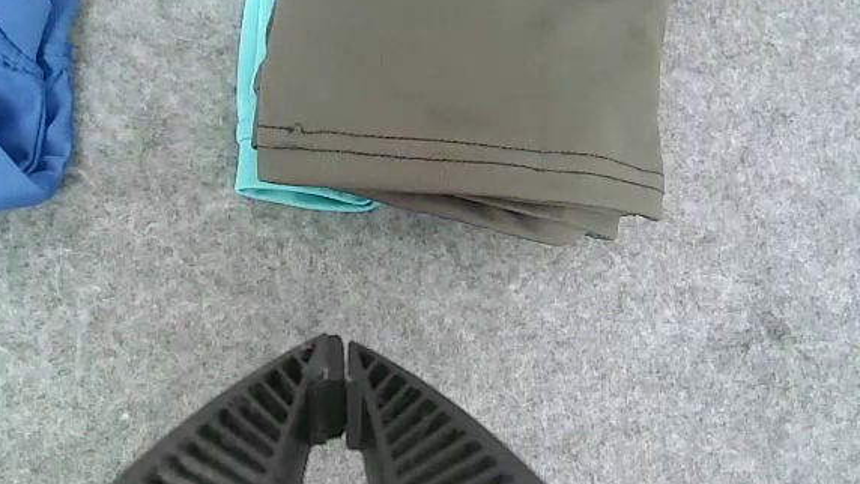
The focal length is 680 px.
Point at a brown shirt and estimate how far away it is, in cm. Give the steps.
Location: (469, 36)
Opposite edges: (241, 35), (661, 68)
Size in the image = √((661 − 241)² + (68 − 35)²) = 421 px
Actual size ≈ 16.1 cm
Depth = focal length × actual size ÷ size in the image = 680 × 16.1 ÷ 421 = 26.0 cm
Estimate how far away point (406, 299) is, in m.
0.271
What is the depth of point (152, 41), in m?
0.255
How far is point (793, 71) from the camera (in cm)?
32.8
